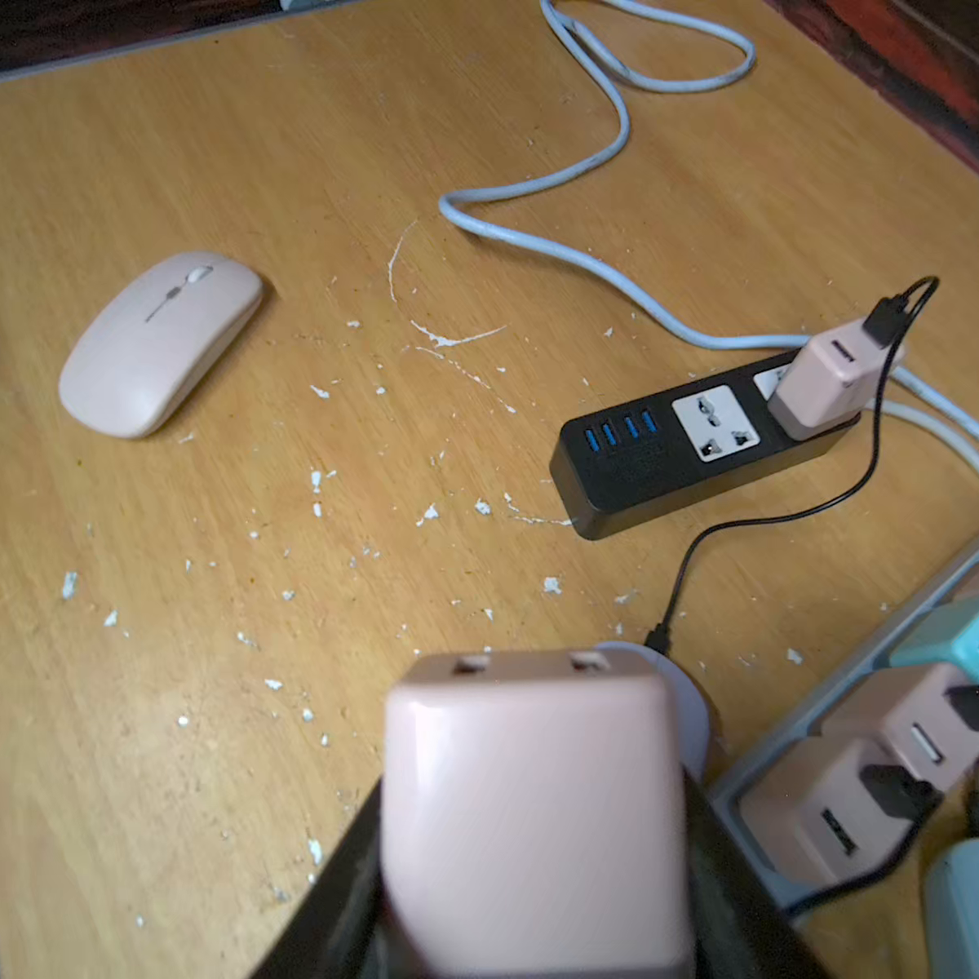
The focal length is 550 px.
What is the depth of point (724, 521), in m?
0.28
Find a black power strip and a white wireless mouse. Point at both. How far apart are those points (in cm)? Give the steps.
Black power strip: pixel (656, 454), depth ≈ 26.0 cm
White wireless mouse: pixel (172, 321), depth ≈ 27.1 cm
Difference across the image ≈ 24.5 cm
Depth difference = 27.1 - 26.0 = 1.1 cm
Straight-line distance = √(difference across the image² + depth difference²) = √(24.5² + 1.1²) = 24.5 cm
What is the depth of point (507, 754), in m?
0.07
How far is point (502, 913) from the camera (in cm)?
6.9
